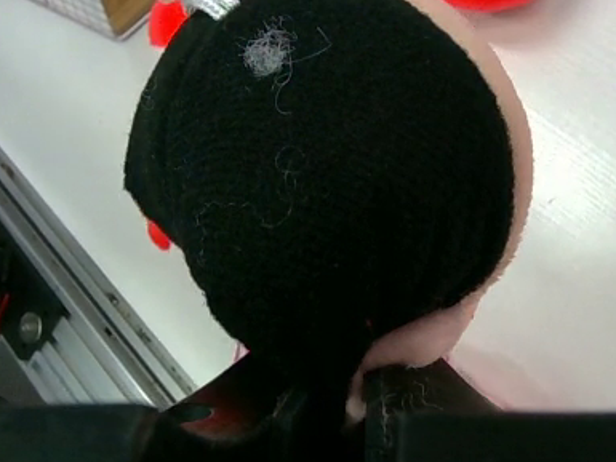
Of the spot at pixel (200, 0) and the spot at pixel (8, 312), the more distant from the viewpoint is the spot at pixel (8, 312).
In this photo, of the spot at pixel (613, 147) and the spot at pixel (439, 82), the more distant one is the spot at pixel (613, 147).
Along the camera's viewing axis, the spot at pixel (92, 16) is sixty-four centimetres out.
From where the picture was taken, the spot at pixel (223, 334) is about fifty-two centimetres away.
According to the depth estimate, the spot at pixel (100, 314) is sixty-one centimetres from the camera.
